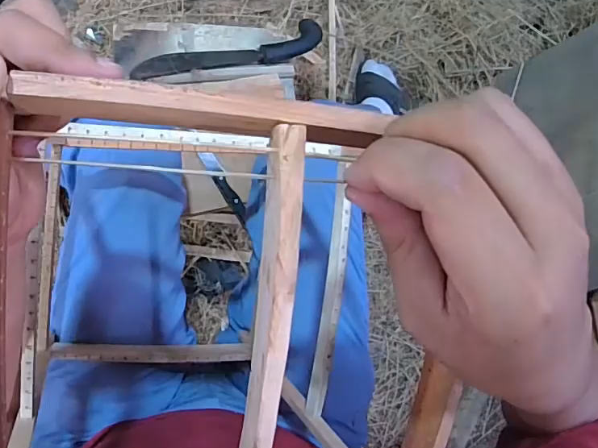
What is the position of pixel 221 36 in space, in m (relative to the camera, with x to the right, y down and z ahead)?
(-0.123, -0.320, 0.802)

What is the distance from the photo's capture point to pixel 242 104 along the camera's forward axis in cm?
17.2

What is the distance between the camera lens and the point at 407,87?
1.101 metres

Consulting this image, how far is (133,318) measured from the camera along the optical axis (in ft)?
1.543

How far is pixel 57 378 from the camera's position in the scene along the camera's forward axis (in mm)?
426

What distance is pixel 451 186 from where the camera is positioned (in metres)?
0.142

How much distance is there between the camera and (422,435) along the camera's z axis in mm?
246

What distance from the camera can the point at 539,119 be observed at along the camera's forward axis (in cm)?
97.4

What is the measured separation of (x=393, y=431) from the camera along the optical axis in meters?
0.953

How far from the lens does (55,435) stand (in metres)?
0.434

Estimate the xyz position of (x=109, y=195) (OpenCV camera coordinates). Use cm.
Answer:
(-18.9, -2.7, 47.3)
